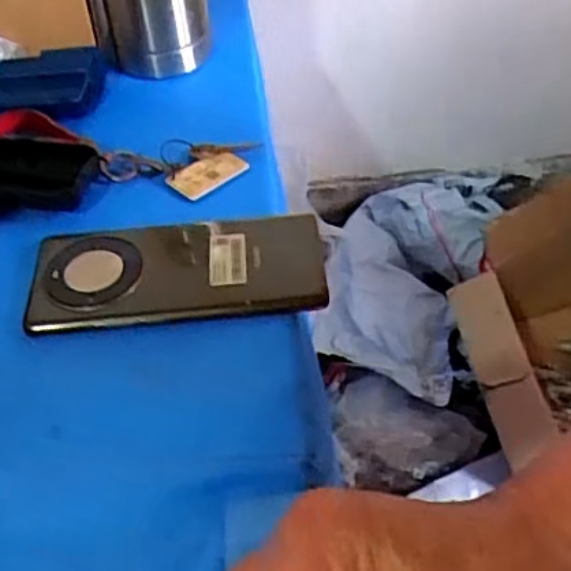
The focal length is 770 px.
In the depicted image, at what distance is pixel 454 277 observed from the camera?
3.376ft

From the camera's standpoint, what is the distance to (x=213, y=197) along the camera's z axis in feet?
1.594

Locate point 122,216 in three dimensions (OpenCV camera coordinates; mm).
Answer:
(-101, -43, 477)

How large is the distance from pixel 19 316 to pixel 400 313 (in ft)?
2.108

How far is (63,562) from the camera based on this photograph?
1.082 feet

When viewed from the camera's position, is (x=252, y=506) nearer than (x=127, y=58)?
Yes

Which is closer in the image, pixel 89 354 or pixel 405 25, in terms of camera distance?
pixel 89 354

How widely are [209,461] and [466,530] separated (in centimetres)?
13.4

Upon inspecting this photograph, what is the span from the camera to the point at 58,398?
1.269 feet

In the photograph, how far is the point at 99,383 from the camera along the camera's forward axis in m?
0.391

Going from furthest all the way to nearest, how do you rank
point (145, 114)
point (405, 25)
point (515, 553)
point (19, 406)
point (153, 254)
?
1. point (405, 25)
2. point (145, 114)
3. point (153, 254)
4. point (19, 406)
5. point (515, 553)

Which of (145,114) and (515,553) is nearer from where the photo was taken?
(515,553)

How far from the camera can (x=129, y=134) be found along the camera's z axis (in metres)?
0.571

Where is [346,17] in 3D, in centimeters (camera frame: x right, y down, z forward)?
(7.2, -31.7, 89.3)

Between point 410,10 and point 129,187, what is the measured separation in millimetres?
543

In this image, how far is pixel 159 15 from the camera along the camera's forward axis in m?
0.568

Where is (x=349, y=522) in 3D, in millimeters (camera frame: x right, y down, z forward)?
(20, 74, 252)

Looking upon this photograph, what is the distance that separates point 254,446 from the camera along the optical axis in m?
0.362

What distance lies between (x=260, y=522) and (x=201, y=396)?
2.88 inches

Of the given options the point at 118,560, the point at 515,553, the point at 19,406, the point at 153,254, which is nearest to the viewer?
the point at 515,553

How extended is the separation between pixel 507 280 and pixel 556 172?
7.07 inches

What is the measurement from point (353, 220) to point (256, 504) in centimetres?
68.2

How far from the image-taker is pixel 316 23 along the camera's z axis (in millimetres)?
900
